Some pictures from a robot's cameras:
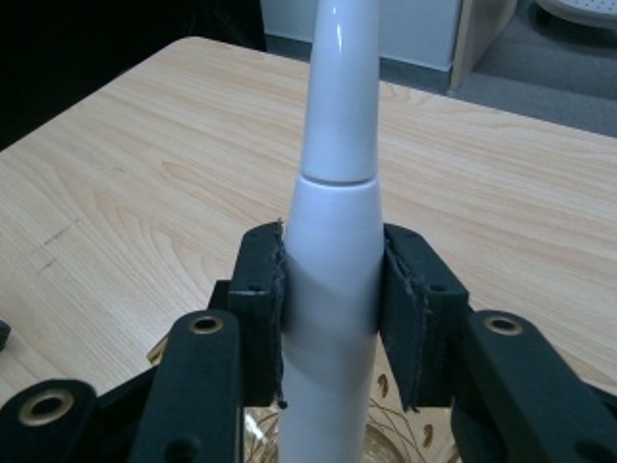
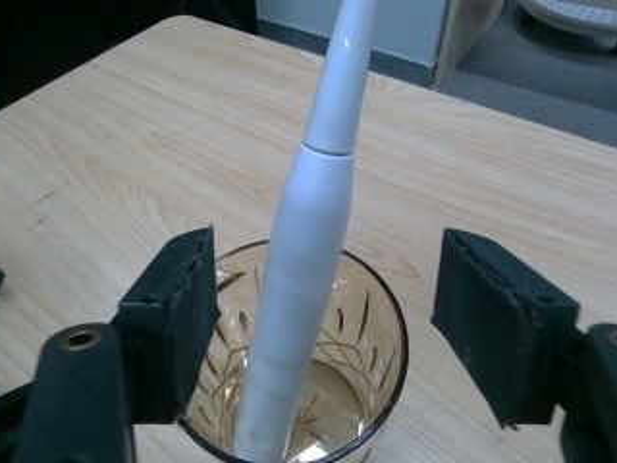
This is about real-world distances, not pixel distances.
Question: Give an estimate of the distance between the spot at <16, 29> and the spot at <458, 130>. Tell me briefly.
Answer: approx 114.7 cm

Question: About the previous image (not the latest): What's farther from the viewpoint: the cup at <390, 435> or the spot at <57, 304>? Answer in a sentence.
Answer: The spot at <57, 304> is the more distant one.

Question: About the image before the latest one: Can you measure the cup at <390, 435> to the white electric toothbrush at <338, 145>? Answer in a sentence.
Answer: That's roughly 15.1 cm.

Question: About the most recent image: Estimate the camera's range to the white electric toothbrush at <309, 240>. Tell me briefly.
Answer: Around 12.7 cm.

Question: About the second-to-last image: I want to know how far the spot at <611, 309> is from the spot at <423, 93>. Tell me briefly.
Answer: About 22.0 cm.

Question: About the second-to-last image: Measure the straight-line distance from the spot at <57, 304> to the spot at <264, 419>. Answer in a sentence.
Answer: It's about 17.1 cm.

